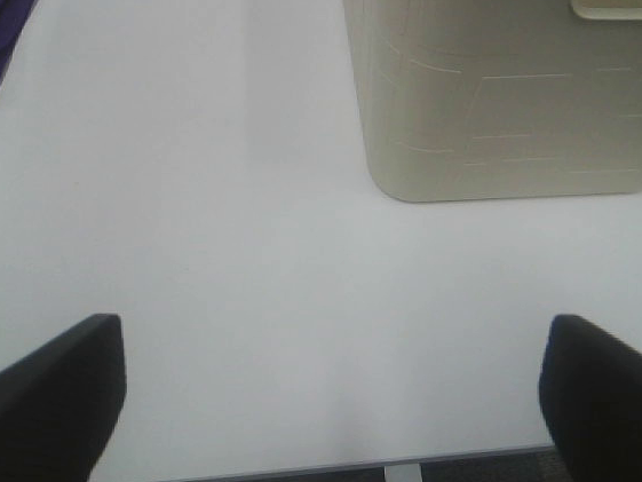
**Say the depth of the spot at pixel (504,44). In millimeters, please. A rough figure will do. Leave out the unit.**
239

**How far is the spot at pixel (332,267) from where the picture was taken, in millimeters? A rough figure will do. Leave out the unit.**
365

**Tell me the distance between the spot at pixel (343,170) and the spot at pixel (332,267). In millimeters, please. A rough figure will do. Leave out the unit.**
77

